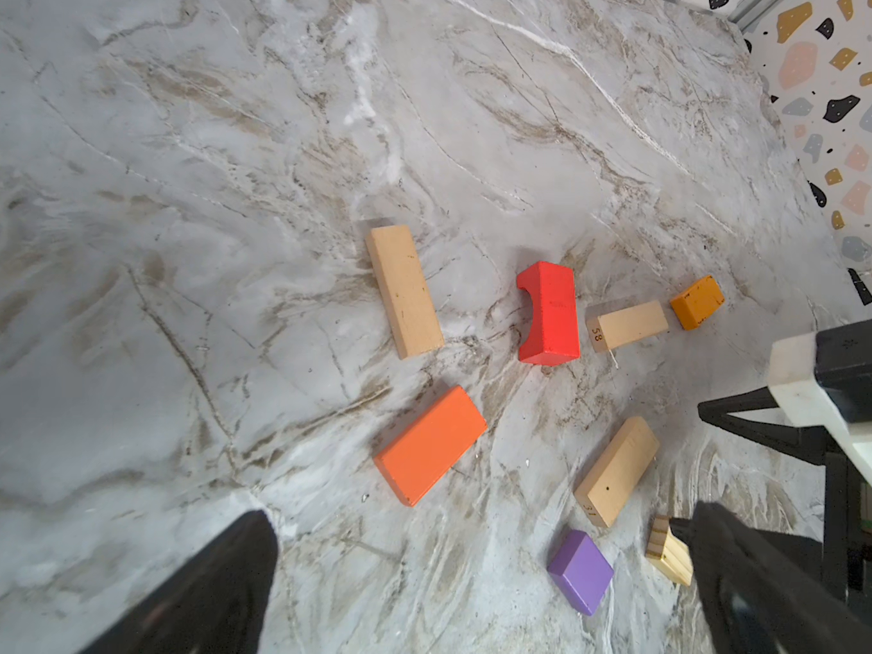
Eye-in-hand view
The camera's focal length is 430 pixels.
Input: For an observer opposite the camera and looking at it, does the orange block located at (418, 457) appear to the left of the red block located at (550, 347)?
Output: no
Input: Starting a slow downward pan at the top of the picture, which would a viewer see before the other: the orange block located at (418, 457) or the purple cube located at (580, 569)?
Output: the orange block
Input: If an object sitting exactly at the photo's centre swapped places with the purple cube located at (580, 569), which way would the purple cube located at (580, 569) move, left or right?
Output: left
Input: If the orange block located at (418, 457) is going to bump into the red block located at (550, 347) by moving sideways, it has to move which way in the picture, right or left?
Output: right
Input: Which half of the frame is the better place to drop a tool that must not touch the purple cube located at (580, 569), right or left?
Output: left
